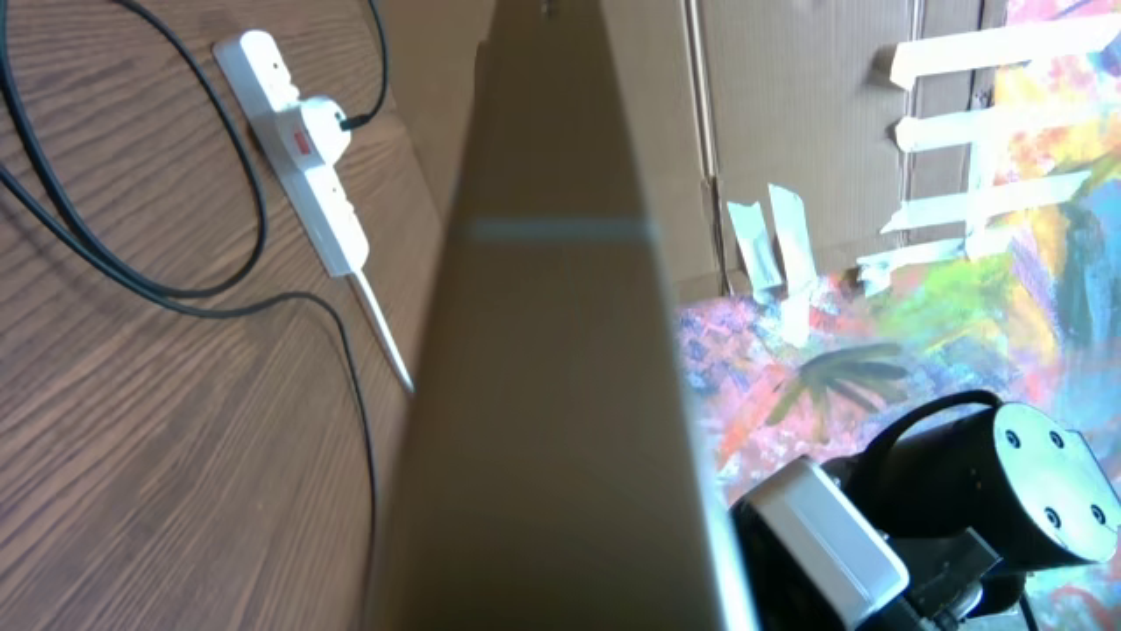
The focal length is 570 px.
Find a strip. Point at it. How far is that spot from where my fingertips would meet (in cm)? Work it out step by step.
Where the fingertips would meet: pixel (556, 518), depth ≈ 9.5 cm
Strip: pixel (978, 204), depth ≈ 96.2 cm
Ahead = object depth - fingertip depth = 96.2 - 9.5 = 86.7 cm
Right of the fingertips ≈ 71.2 cm
Down from the fingertips ≈ -22.6 cm
Distance = √(ahead² + right² + down²) = √(86.7² + 71.2² + (-22.6)²) = 114.4 cm
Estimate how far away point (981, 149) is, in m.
0.91
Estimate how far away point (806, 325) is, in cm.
107.6
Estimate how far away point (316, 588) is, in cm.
40.3
